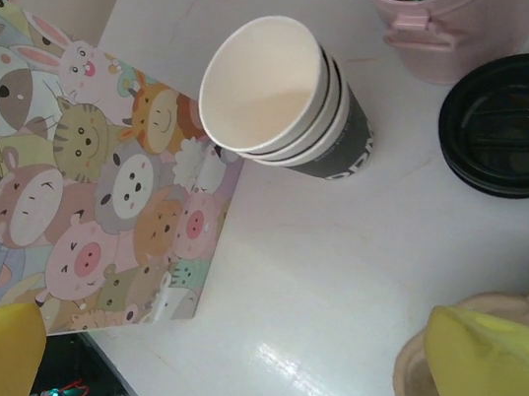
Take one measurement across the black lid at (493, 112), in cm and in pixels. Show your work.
Physical size ≈ 8.7 cm
Edge pixels: (493, 62), (493, 194)
Size in the image = 194 - 62 = 132 px
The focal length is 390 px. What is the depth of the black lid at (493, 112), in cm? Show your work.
Depth = focal length · physical size / size in the image = 390 · 8.7 / 132 = 25.7 cm
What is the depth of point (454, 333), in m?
0.083
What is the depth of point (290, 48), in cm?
24.4
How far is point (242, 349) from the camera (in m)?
0.366
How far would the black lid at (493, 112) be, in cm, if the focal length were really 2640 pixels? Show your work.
Depth = focal length · physical size / size in the image = 2640 · 8.7 / 132 = 174.0 cm
